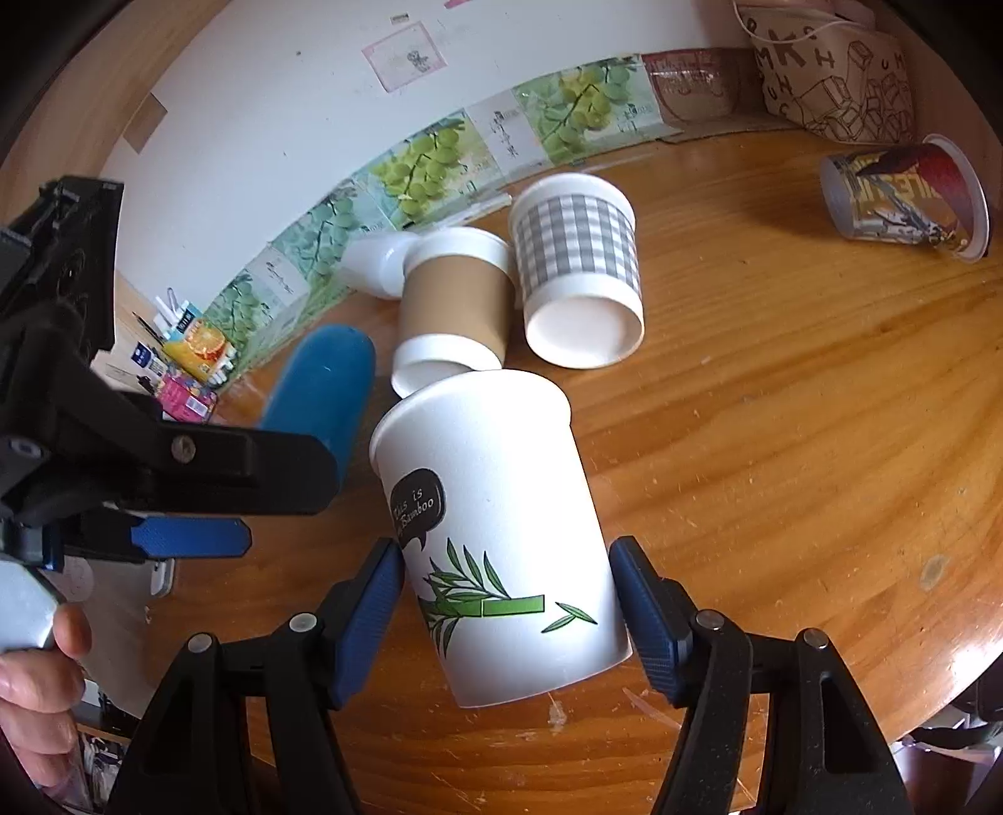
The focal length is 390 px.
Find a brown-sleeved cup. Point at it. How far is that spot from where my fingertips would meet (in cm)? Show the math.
Where the fingertips would meet: at (510, 548), depth ≈ 12.9 cm
Brown-sleeved cup: at (457, 298), depth ≈ 17.1 cm
Forward = object depth - fingertip depth = 17.1 - 12.9 = 4.2 cm
Right of the fingertips ≈ -2.4 cm
Down from the fingertips ≈ -10.3 cm
Distance = √(forward² + right² + down²) = √(4.2² + (-2.4)² + (-10.3)²) = 11.4 cm
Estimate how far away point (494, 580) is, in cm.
8.7
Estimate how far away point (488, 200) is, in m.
0.352
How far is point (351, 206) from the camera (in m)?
0.390
